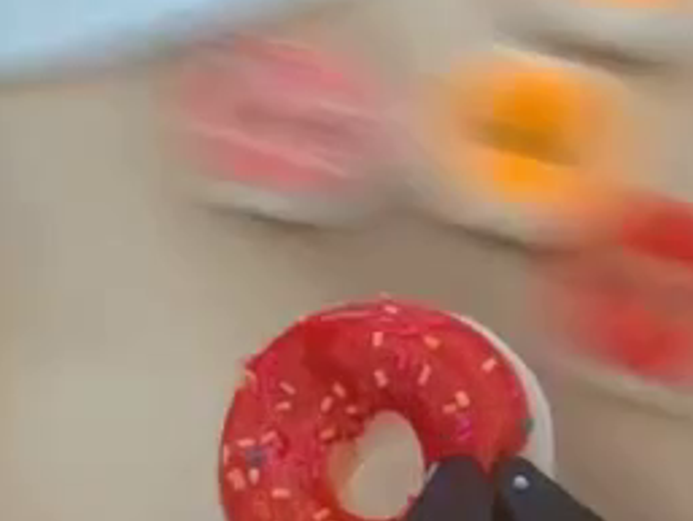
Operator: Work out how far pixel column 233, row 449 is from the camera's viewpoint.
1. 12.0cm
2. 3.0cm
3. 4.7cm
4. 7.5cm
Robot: 1. 12.0cm
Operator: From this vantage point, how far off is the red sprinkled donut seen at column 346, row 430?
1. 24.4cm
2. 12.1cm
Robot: 2. 12.1cm
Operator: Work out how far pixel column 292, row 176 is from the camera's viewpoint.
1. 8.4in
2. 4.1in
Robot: 1. 8.4in
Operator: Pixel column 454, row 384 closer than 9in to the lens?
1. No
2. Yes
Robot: 2. Yes
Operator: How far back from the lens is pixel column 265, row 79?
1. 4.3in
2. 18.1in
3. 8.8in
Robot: 3. 8.8in
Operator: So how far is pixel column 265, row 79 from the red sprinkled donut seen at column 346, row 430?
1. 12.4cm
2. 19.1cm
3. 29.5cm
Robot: 1. 12.4cm
